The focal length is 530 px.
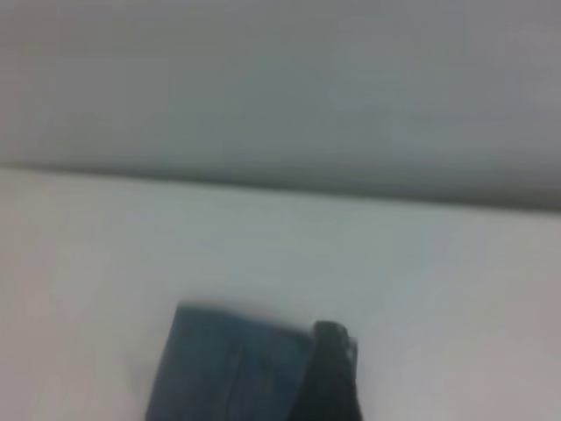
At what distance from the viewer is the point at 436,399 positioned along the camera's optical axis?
61.6 centimetres

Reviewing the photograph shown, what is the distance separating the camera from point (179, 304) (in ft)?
2.539

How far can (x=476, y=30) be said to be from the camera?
50.6cm

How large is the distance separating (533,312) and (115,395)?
1.790 feet

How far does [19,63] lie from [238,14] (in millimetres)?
350

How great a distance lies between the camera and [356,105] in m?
0.642

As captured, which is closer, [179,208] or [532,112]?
[532,112]

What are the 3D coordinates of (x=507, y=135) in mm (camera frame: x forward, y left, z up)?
(633, -272, 94)

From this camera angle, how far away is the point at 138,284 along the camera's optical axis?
81.1 cm

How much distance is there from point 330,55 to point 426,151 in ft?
0.653

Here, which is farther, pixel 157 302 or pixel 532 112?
pixel 157 302

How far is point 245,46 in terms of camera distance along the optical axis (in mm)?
596

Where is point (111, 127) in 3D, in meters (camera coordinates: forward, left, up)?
(0.820, 0.250, 0.135)

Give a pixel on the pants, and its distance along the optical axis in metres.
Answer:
(223, 368), 0.669 metres

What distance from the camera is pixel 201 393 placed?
0.668 metres

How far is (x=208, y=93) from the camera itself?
687mm

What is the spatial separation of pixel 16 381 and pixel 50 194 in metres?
0.333
